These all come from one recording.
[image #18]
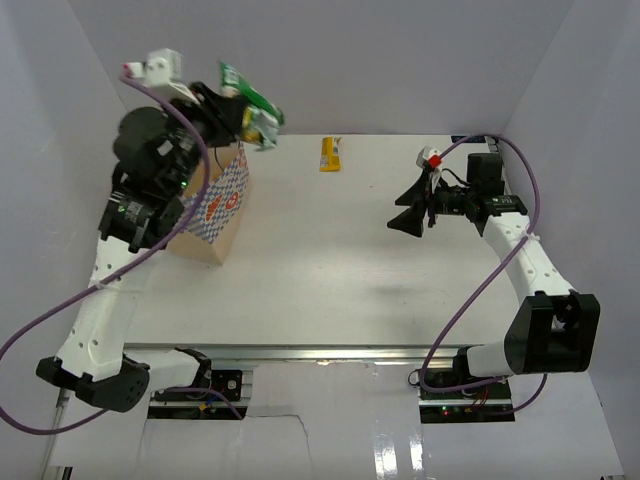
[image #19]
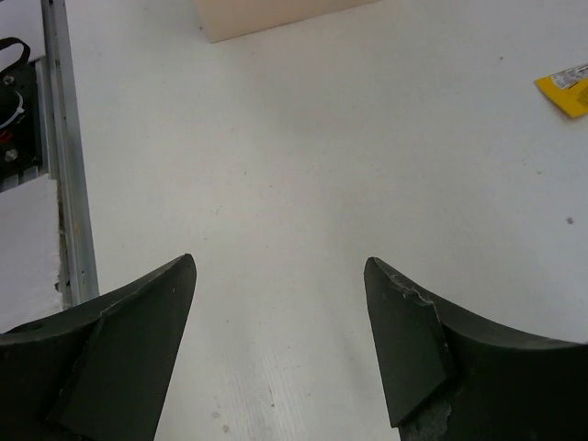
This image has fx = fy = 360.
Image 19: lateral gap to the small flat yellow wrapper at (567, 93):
29.3 cm right
